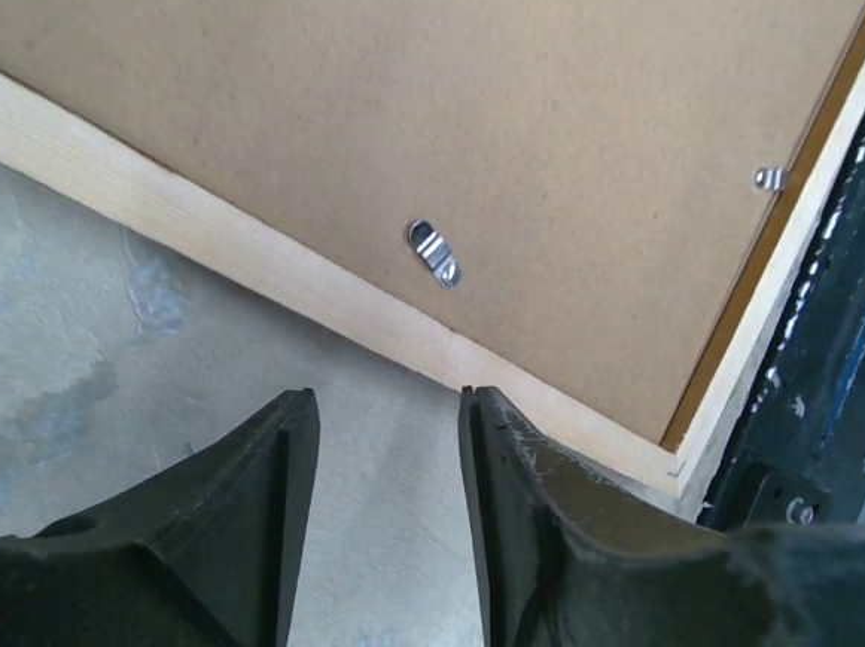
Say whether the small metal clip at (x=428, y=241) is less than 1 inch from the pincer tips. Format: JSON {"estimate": false}
